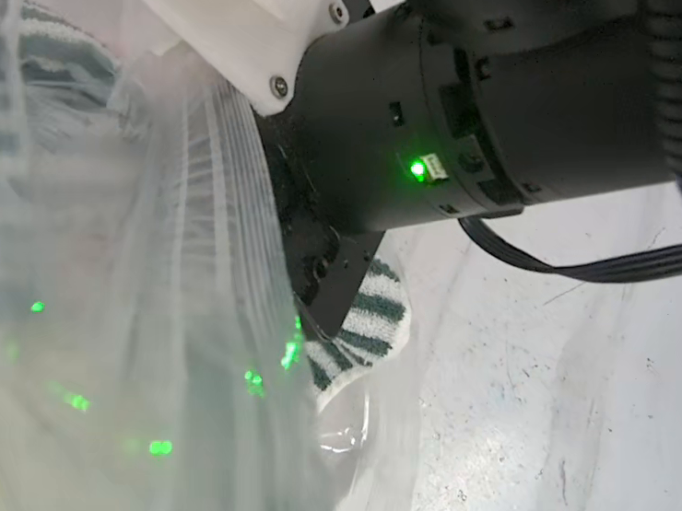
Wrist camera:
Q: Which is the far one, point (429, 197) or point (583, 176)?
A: point (429, 197)
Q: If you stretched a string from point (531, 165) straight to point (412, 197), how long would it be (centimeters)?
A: about 3.1 cm
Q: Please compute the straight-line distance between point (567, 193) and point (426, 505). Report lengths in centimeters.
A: about 23.5 cm
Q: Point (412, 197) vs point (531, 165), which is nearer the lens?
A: point (531, 165)
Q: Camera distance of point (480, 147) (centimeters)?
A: about 14.0 cm
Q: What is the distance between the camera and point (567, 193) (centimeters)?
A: about 14.3 cm
